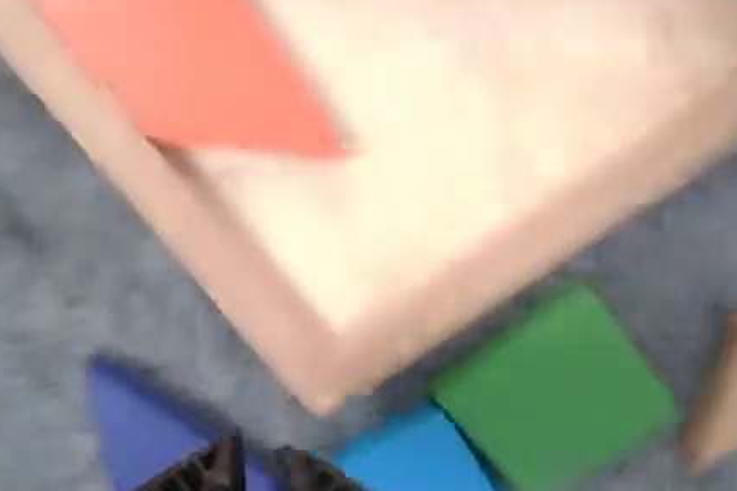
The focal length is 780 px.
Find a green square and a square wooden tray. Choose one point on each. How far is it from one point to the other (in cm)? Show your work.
Green square: pixel (558, 396), depth ≈ 15.6 cm
Square wooden tray: pixel (524, 100), depth ≈ 14.1 cm
Gap across the image ≈ 5.6 cm
Depth gap = 15.6 − 14.1 = 1.5 cm
Total distance = √(gap across the image² + depth gap²) = √(5.6² + 1.5²) = 5.8 cm
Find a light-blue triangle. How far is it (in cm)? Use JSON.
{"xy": [414, 461], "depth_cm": 16.0}
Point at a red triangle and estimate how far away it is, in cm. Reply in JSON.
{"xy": [144, 11], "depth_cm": 12.8}
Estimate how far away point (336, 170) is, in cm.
14.5
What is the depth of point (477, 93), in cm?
14.1
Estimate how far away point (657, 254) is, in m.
0.15
